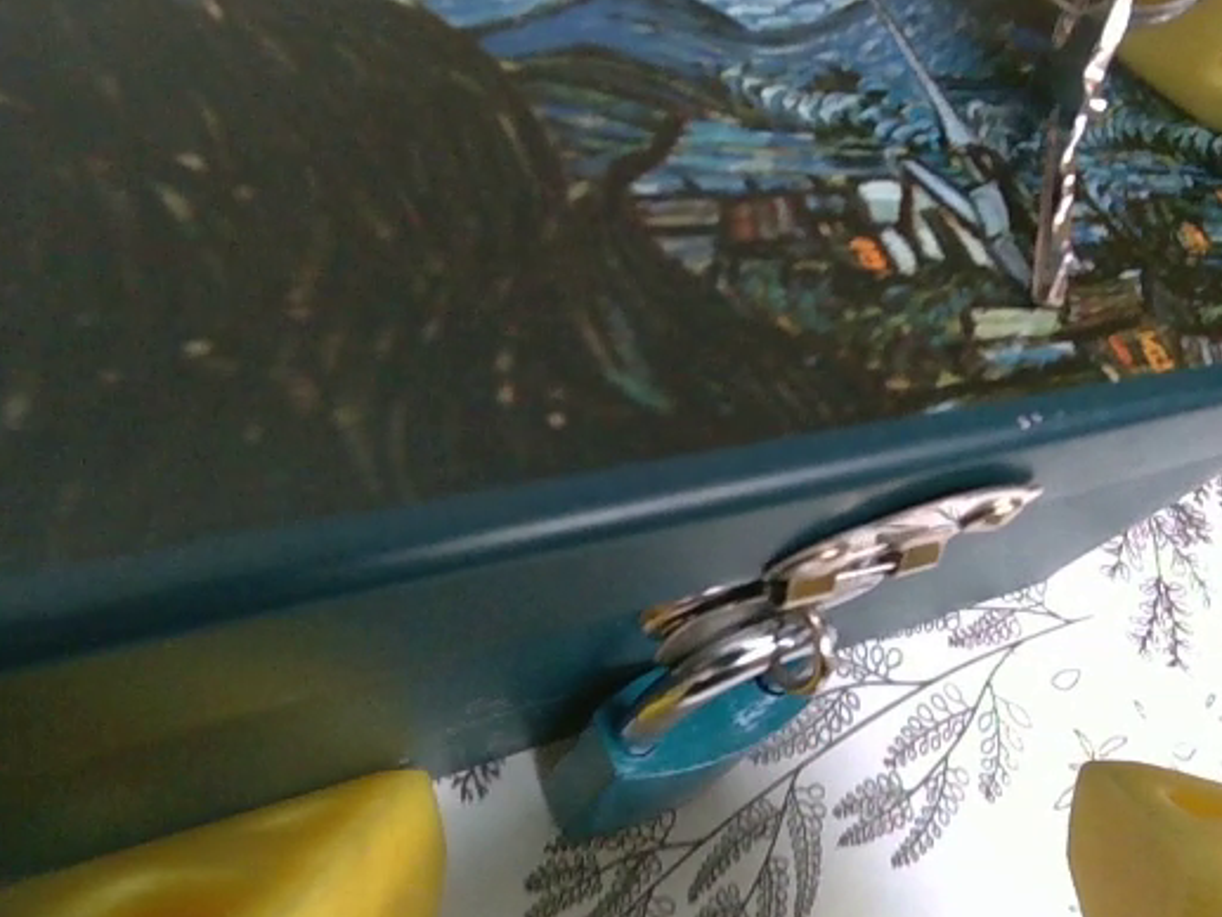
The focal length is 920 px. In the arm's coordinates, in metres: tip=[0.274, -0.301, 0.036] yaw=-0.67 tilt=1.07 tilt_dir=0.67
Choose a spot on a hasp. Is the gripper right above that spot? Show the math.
Hasp: at (920, 544)
Going straight down, the gripper lands at: (685, 845)
Gap right in the picture ≈ -0.002 m
Gap up in the picture ≈ 0.011 m
Picture right, in the arm's axes = (cos(yaw), sin(yaw)) = (cos(-0.67), sin(-0.67)) = (0.784, -0.621)
Picture up, in the arm's axes = (-sin(yaw), cos(yaw)) = (0.621, 0.784)
Move = gap right × picture right + gap up × picture up = -0.002 × (0.784, -0.621) + 0.011 × (0.621, 0.784) = (0.005, 0.010) m
Target = tip + move = (0.274, -0.301) + (0.005, 0.010) = (0.279, -0.291) m
Distance to move = √(0.005² + 0.010²) = 0.011 m
Lined up (within 0.02 m)? 0.011 < 0.02, so yes
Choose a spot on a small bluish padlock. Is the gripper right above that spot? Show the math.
Small bluish padlock: at (684, 733)
Going straight down, the gripper lands at: (685, 845)
Gap right in the picture ≈ -0.010 m
Gap up in the picture ≈ 0.005 m
Picture right, in the arm's axes = (cos(yaw), sin(yaw)) = (cos(-0.67), sin(-0.67)) = (0.784, -0.621)
Picture up, in the arm's axes = (-sin(yaw), cos(yaw)) = (0.621, 0.784)
Move = gap right × picture right + gap up × picture up = -0.010 × (0.784, -0.621) + 0.005 × (0.621, 0.784) = (-0.005, 0.010) m
Target = tip + move = (0.274, -0.301) + (-0.005, 0.010) = (0.269, -0.291) m
Distance to move = √((-0.005)² + 0.010²) = 0.011 m
Lined up (within 0.02 m)? 0.011 < 0.02, so yes
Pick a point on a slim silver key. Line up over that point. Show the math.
Slim silver key: at (1062, 173)
Going straight down, the gripper lands at: (685, 845)
Gap right in the picture ≈ 0.003 m
Gap up in the picture ≈ 0.035 m
Picture right, in the arm's axes = (cos(yaw), sin(yaw)) = (cos(-0.67), sin(-0.67)) = (0.784, -0.621)
Picture up, in the arm's axes = (-sin(yaw), cos(yaw)) = (0.621, 0.784)
Move = gap right × picture right + gap up × picture up = 0.003 × (0.784, -0.621) + 0.035 × (0.621, 0.784) = (0.024, 0.026) m
Target = tip + move = (0.274, -0.301) + (0.024, 0.026) = (0.298, -0.275) m
Distance to move = √(0.024² + 0.026²) = 0.035 m
Lined up before moving (within 0.02 m)? 0.035 ≥ 0.02, so no
